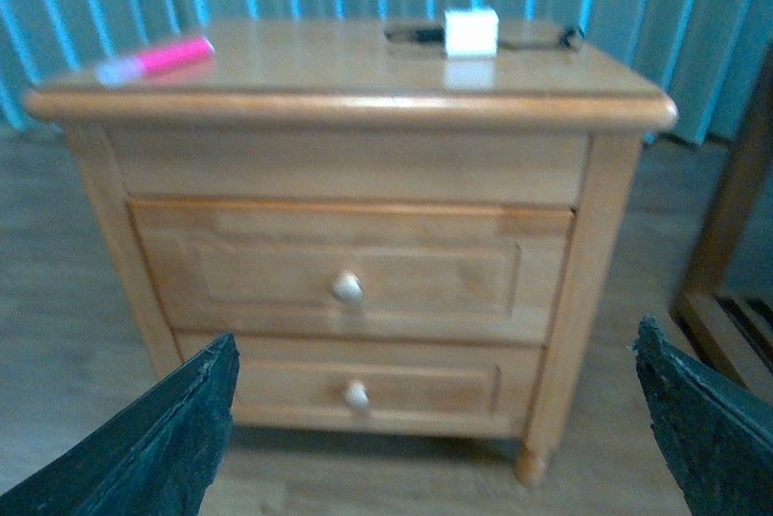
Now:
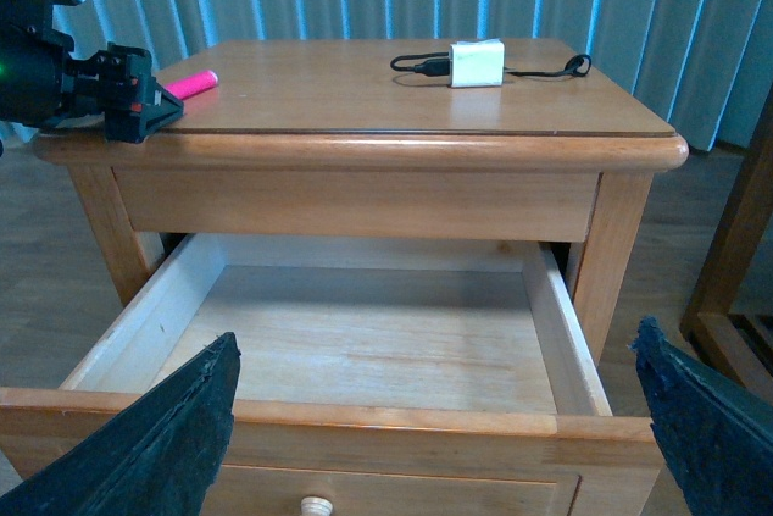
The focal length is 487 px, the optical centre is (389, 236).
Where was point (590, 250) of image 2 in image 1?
[582, 214]
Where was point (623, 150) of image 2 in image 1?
[613, 110]
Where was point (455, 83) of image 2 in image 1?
[449, 53]
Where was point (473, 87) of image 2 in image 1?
[467, 57]
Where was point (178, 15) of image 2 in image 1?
[171, 3]
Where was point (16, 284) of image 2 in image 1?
[6, 269]
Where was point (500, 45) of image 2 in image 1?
[494, 16]
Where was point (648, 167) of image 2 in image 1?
[637, 128]
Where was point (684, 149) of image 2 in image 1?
[673, 111]
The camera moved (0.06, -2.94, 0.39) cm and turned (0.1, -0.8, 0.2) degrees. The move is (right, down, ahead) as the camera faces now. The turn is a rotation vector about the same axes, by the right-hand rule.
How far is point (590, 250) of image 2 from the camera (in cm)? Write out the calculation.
Same point in image 1: (582, 214)
Lens distortion: small
With the camera's turn undone = (582, 214) rotated by (-0.1, 0.8, -0.2) degrees = (590, 214)
Parallax in y = 214 - 250 = -36 px
Pixels from centre = 214 - 236 = -22 px
Depth = (focal length * move down - pixels from centre * move ahead) / parallax = (487 * (-2.94) - (-22) * 0.39) / (-36) = (-1431.78 - (-8.58)) / (-36) = -1423.2 / (-36) = 39.5 cm
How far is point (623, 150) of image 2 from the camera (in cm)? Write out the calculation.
Same point in image 1: (613, 110)
Lens distortion: small
With the camera's turn undone = (613, 110) rotated by (-0.1, 0.8, -0.2) degrees = (621, 109)
Parallax in y = 109 - 150 = -41 px
Pixels from centre = 109 - 236 = -127 px
Depth = (focal length * move down - pixels from centre * move ahead) / parallax = (487 * (-2.94) - (-127) * 0.39) / (-41) = (-1431.78 - (-49.53)) / (-41) = -1382.25 / (-41) = 33.7 cm
